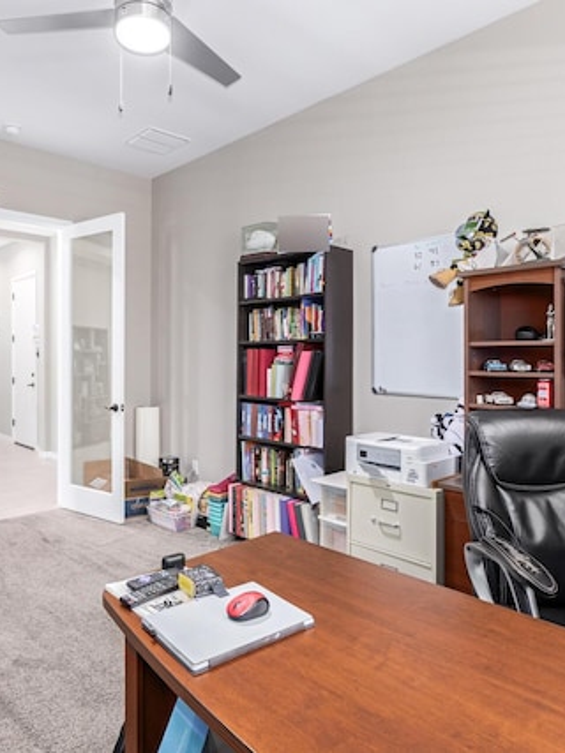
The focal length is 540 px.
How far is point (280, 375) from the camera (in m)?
3.564
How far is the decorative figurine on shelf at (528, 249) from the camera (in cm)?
238.9
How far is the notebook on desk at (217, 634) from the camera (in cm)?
107.8
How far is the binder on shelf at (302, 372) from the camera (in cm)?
338.3
